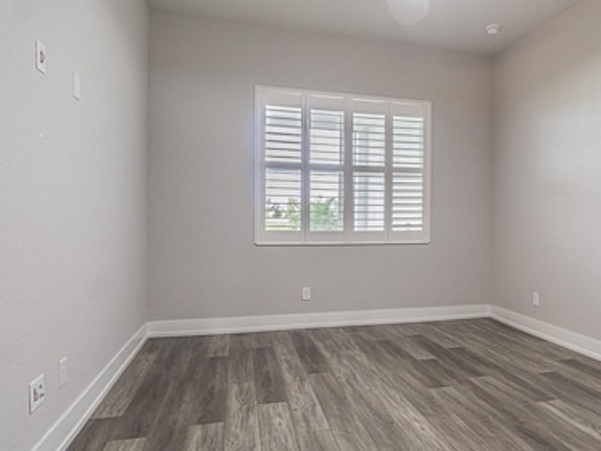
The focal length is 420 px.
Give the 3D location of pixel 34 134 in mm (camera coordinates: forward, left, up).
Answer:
(1778, 953, 337)

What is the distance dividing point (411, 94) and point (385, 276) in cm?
181

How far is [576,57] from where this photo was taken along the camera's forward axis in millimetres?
2974

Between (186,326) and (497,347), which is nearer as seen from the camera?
(497,347)

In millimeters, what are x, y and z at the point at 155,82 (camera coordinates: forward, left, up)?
(3789, 1148, 1183)

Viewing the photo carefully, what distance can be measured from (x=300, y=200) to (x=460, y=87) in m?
2.00

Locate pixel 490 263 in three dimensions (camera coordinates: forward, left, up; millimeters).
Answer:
(4085, -1996, -398)

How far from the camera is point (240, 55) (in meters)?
3.85

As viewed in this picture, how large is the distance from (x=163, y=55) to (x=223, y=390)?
2.76 metres

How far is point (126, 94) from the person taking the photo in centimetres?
308

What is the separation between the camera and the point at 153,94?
379 centimetres

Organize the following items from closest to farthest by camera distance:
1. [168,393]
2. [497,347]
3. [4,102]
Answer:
[4,102]
[168,393]
[497,347]

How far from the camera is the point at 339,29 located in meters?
3.79

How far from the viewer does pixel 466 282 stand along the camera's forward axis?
4.10 metres

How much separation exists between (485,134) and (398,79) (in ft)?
3.55

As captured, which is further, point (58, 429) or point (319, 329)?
point (319, 329)

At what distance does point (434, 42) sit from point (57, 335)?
371cm

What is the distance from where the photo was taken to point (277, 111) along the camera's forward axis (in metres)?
3.87

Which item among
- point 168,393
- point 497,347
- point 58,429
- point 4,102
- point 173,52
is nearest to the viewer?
point 4,102

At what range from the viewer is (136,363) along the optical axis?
315 cm

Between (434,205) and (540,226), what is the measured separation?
3.42 feet

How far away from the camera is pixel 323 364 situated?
2.92 metres

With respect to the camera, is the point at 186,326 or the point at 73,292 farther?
the point at 186,326
